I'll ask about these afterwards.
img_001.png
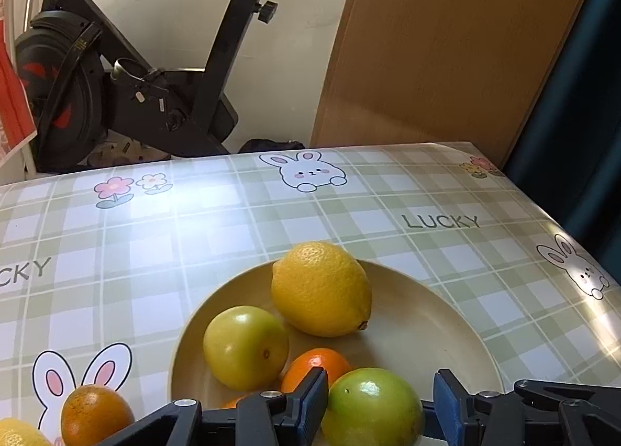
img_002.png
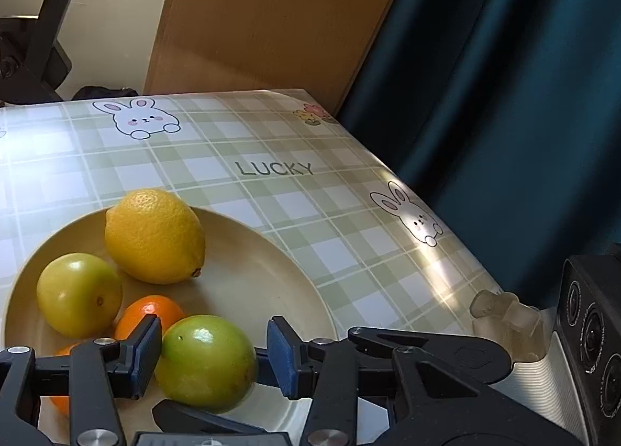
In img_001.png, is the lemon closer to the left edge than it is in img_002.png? No.
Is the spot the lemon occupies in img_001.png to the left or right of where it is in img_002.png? Right.
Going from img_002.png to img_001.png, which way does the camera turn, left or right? Left.
